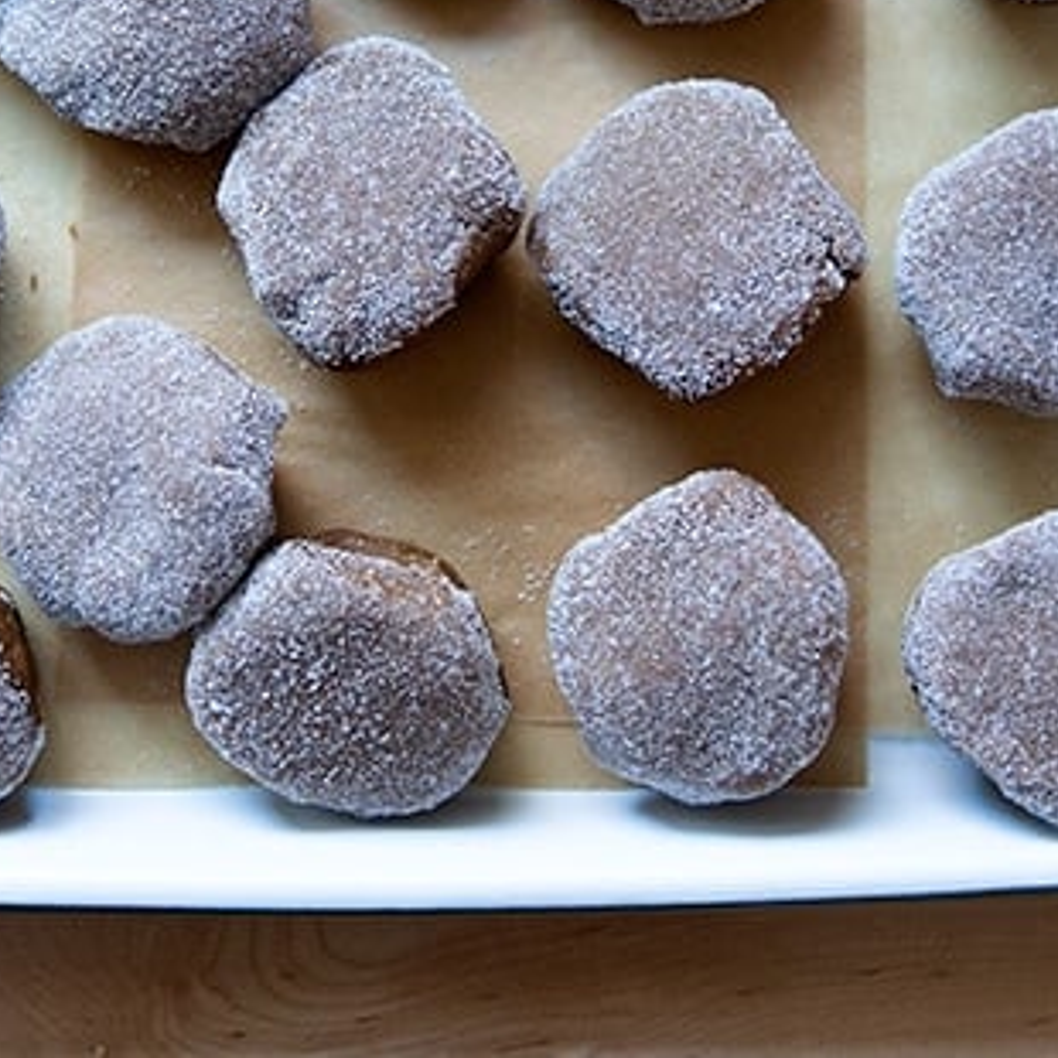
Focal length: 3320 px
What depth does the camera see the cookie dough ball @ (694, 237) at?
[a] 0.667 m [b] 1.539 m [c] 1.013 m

a

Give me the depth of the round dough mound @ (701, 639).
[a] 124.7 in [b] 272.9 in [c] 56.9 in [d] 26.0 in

d

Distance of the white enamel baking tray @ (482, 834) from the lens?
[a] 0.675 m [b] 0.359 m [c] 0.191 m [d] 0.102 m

a

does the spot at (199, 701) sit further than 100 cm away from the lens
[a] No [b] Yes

a

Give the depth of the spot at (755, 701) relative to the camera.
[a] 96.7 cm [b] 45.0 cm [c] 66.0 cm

c

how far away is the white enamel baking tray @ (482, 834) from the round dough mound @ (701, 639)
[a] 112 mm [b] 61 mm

b

